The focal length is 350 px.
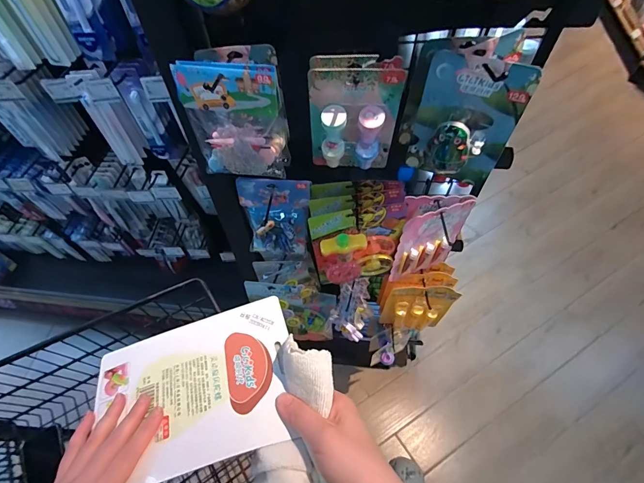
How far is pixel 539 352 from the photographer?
158.9cm

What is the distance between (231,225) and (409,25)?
20.46 inches

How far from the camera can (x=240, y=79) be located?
1.253 feet

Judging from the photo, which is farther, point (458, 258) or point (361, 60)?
point (458, 258)

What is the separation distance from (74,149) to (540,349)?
6.375 feet

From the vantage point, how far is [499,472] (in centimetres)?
140.5

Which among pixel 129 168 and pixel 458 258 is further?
pixel 458 258

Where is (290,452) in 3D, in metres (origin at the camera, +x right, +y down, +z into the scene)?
(-0.027, 0.176, 0.279)

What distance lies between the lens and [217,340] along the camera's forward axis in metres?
0.356

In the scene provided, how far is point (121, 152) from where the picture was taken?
895 millimetres

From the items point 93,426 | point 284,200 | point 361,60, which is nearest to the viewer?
point 93,426

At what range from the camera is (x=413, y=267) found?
2.308 ft

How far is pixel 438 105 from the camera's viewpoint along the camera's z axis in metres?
0.414

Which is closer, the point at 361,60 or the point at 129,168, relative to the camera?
the point at 361,60

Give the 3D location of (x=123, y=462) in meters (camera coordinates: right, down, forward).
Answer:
(-0.170, 0.189, 0.270)

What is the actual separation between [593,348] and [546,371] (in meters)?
0.255

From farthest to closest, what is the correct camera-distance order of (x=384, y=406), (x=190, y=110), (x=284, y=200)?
(x=384, y=406) → (x=284, y=200) → (x=190, y=110)

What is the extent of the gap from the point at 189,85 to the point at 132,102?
484 mm

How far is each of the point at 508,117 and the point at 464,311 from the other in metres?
1.453

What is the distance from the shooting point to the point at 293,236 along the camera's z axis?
65.7cm

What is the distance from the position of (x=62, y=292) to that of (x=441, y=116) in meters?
1.898

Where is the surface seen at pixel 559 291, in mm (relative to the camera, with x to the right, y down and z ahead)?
(1147, 252, 1817)

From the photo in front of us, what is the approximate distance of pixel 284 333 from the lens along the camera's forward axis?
0.357 metres
